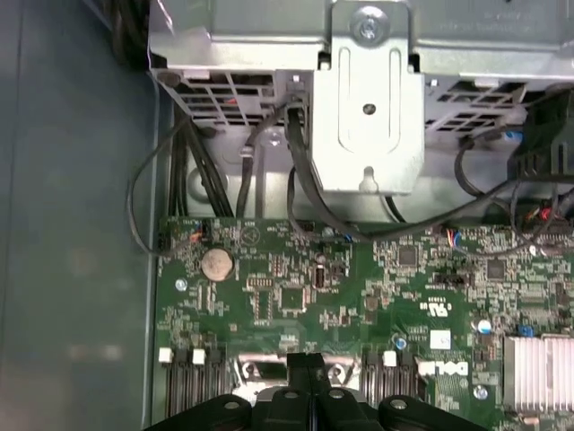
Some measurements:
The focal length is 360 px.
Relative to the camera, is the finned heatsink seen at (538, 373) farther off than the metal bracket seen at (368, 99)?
Yes
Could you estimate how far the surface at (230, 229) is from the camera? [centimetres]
23.3 cm
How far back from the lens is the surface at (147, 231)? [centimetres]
21.9 cm
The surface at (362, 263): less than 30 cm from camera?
Yes
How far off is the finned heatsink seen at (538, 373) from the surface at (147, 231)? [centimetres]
26.0 cm
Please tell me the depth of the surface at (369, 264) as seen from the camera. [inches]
9.1 in
